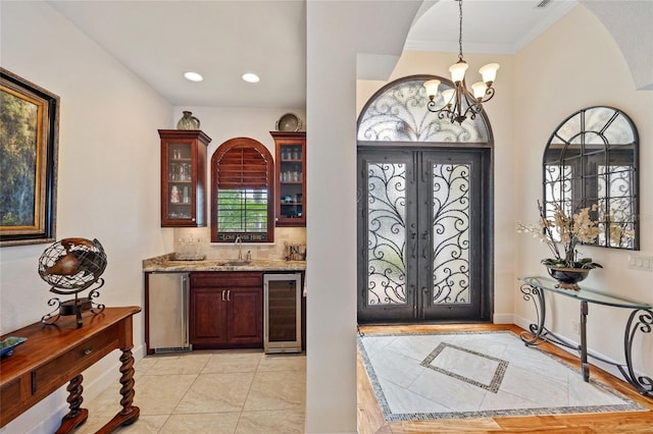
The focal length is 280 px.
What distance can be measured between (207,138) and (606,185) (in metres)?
4.23

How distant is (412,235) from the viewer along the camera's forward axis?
377cm

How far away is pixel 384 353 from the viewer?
2955 millimetres

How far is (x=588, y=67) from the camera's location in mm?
2754

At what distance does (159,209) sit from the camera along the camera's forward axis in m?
3.38

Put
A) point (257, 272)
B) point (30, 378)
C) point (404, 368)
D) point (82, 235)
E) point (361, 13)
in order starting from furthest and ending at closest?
1. point (257, 272)
2. point (404, 368)
3. point (82, 235)
4. point (361, 13)
5. point (30, 378)

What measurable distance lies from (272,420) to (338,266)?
1311 millimetres

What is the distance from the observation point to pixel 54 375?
142cm

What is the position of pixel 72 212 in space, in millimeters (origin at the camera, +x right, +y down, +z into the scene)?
(-1918, -35, 2141)

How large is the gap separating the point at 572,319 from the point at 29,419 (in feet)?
14.8

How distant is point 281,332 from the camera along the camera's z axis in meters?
3.07

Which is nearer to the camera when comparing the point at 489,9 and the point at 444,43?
the point at 489,9

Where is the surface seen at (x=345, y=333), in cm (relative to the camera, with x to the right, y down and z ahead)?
(11, 70, 169)

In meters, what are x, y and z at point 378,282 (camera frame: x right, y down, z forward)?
(0.69, 0.88, 3.77)

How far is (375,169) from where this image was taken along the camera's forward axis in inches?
148

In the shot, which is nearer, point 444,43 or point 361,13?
point 361,13

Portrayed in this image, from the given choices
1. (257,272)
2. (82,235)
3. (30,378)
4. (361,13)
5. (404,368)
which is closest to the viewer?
(30,378)

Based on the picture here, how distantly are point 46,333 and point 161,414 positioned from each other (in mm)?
1020

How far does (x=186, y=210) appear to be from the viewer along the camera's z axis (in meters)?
3.45

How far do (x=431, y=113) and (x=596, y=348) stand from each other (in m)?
3.04

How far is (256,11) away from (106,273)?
8.04 feet

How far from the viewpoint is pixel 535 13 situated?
3.08 m

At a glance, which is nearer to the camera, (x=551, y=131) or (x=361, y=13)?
(x=361, y=13)
